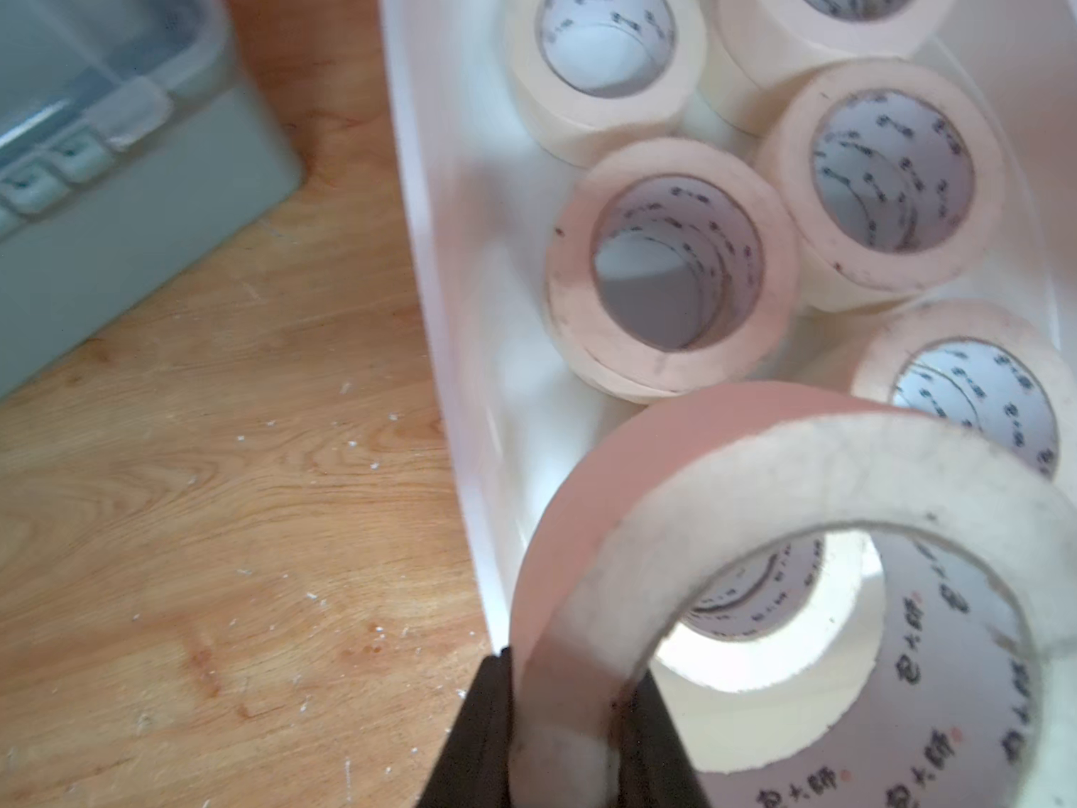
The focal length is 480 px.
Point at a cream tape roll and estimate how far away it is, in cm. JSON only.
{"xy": [880, 158], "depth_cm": 25.6}
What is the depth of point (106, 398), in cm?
27.3
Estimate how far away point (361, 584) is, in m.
0.27
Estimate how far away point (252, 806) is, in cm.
25.1
